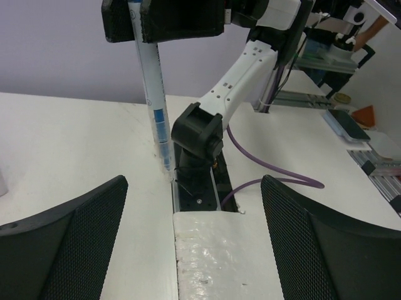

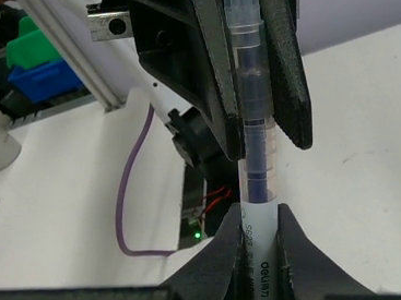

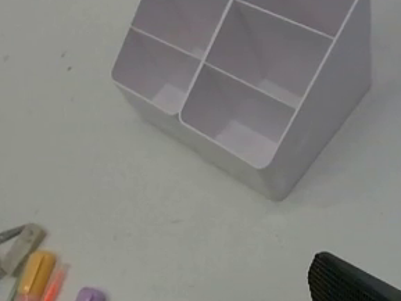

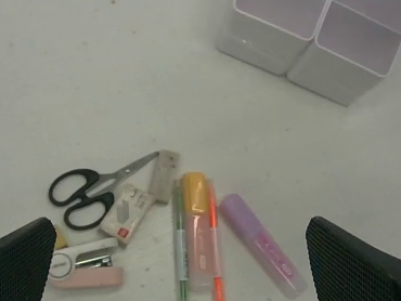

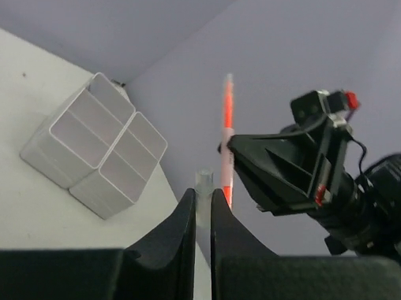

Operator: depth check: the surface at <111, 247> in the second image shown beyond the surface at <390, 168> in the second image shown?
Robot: Yes
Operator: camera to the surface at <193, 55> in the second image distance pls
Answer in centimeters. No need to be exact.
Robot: 12
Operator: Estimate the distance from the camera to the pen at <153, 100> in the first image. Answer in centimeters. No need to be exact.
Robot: 12
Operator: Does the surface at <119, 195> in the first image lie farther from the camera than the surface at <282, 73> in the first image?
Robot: No
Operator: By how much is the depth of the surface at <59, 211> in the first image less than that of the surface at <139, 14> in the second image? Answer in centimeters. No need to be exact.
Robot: 5
